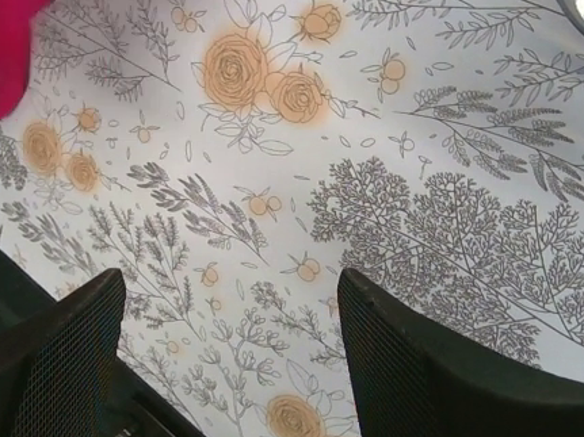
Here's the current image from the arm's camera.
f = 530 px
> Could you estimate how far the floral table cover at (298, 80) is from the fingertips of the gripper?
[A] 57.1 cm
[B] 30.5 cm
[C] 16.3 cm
[C] 16.3 cm
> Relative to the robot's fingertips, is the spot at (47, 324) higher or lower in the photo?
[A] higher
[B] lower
[B] lower
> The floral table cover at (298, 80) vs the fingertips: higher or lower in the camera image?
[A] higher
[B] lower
[A] higher
